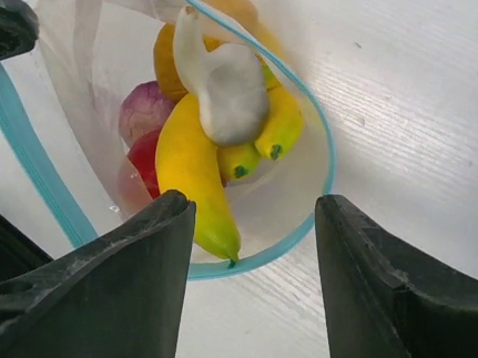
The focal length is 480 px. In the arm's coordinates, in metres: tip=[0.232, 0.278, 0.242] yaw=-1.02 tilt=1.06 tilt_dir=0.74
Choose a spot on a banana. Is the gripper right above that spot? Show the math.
Banana: pixel (186, 151)
Going straight down, the gripper lands at: (354, 213)
Error right in the picture ≈ -0.067 m
Error up in the picture ≈ 0.031 m
Picture right, in the arm's axes = (cos(yaw), sin(yaw)) = (cos(-1.02), sin(-1.02)) = (0.523, -0.852)
Picture up, in the arm's axes = (-sin(yaw), cos(yaw)) = (0.852, 0.523)
Move = error right × picture right + error up × picture up = -0.067 × (0.523, -0.852) + 0.031 × (0.852, 0.523) = (-0.009, 0.073) m
Goal = tip + move = (0.232, 0.278) + (-0.009, 0.073) = (0.223, 0.351) m
Distance to move = √((-0.009)² + 0.073²) = 0.074 m
Lined up (within 0.02 m)? 0.074 ≥ 0.02, so no
